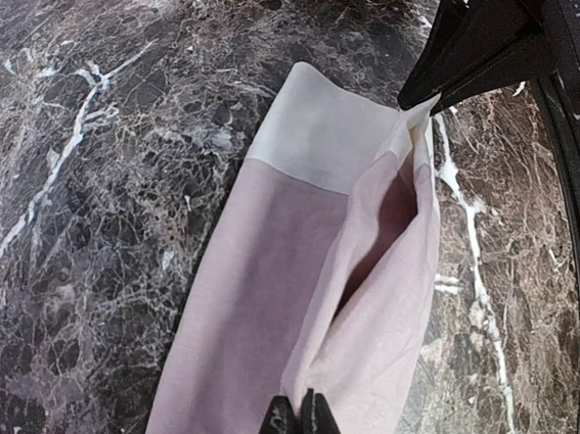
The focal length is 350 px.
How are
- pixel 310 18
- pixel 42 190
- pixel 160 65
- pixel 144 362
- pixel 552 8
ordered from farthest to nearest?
pixel 310 18, pixel 160 65, pixel 42 190, pixel 144 362, pixel 552 8

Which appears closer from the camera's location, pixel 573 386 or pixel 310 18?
pixel 573 386

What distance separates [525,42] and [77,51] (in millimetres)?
258

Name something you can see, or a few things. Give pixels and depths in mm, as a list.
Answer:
- waistband (330,129): 191 mm
- pink cloth (280,293): 153 mm

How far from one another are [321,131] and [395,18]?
0.499ft

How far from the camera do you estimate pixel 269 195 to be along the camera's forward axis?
0.169 meters

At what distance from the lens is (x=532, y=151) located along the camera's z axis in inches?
8.72

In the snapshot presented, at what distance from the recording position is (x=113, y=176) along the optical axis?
16.2cm

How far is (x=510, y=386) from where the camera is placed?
0.494 ft

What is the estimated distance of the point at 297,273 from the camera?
0.518ft

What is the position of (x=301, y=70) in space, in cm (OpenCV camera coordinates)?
(0.7, -9.1, 20.6)

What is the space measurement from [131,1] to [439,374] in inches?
12.59

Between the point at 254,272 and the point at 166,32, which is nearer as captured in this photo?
the point at 254,272

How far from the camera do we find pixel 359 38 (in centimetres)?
23.2

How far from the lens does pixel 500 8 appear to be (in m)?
0.105

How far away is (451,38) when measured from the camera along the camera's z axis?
5.13 inches

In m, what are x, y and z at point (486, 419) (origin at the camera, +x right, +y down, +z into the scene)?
(0.103, 0.105, 0.142)

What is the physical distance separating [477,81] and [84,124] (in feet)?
0.667
